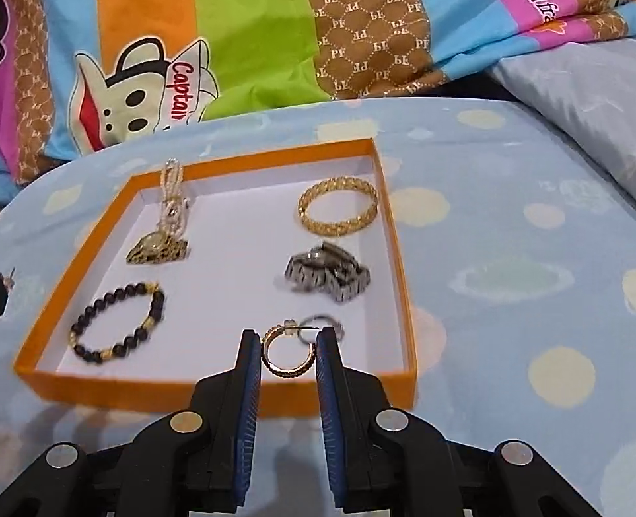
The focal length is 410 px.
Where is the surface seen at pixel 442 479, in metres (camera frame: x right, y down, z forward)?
(0.022, 0.039, 0.062)

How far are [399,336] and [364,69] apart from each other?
1.136 feet

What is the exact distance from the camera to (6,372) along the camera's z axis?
207 mm

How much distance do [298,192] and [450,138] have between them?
0.150m

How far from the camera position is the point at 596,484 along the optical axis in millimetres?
118

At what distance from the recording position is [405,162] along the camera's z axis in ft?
1.052

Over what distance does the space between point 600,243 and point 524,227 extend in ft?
0.176

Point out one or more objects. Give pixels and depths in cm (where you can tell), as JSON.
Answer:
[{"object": "blue planet-print bedspread", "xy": [585, 328], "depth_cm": 17.5}, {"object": "shallow orange box", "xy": [403, 323]}, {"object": "matching gold hoop earring", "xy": [288, 352]}]

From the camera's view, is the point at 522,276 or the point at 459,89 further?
the point at 459,89

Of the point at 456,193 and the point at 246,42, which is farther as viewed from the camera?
the point at 246,42

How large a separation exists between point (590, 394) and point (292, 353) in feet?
0.479

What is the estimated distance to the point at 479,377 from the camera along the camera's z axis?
170 mm

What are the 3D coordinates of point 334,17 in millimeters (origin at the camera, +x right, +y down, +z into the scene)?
(25, -298, 444)

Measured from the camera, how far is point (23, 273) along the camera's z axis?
0.289 metres

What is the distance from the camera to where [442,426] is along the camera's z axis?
0.513ft

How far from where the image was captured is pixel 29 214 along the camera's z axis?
370mm

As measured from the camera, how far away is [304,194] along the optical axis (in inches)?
11.44

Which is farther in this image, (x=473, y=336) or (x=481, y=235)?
(x=481, y=235)
